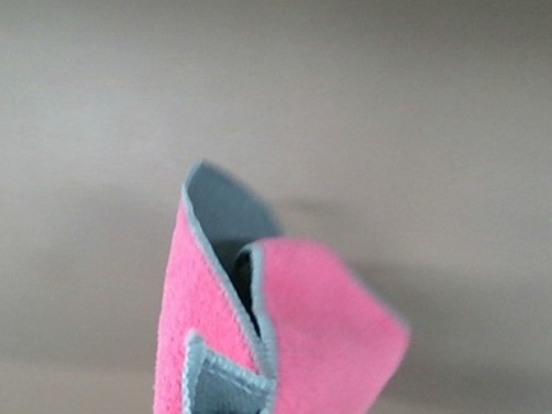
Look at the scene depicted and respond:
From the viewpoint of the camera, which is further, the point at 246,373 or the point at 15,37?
the point at 15,37

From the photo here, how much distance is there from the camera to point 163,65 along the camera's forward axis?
46.9cm

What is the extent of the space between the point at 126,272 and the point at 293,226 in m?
0.14

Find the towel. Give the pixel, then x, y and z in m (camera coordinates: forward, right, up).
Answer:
(304, 343), at (0.195, 0.009, -0.046)

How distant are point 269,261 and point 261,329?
0.04m

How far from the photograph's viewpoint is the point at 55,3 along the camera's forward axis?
473 millimetres

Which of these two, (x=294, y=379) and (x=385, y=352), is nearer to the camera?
(x=294, y=379)

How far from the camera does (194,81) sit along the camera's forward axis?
46.8 cm

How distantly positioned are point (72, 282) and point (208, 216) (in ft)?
0.77

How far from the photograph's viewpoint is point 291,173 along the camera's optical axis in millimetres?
465

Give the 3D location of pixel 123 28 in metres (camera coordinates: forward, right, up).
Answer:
(0.471, -0.123, 0.144)

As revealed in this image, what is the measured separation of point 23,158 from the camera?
477 millimetres

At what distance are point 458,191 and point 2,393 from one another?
41.2 centimetres

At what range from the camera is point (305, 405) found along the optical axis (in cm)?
18.0

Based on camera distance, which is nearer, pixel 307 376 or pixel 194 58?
pixel 307 376

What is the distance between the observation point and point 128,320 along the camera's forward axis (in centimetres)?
47.3

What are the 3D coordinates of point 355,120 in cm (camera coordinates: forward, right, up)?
(46.1, 6.0, 6.6)

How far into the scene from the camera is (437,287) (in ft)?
1.51
